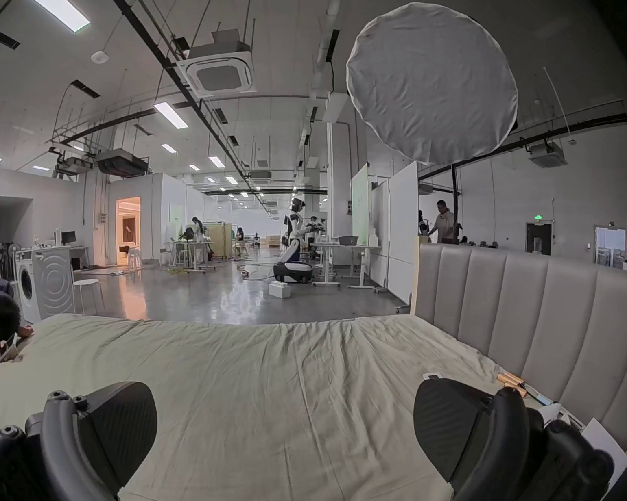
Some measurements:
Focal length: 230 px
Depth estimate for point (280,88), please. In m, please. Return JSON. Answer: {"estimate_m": 5.16}
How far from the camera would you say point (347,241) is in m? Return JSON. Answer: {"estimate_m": 3.94}
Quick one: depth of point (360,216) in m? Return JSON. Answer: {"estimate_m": 4.22}
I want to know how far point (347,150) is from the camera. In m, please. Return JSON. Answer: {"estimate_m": 5.94}
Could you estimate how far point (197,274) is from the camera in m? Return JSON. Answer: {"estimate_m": 4.79}
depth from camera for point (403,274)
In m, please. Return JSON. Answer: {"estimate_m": 2.92}
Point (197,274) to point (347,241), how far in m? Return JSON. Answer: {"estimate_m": 3.40}
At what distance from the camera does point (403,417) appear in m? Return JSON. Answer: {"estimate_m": 0.38}
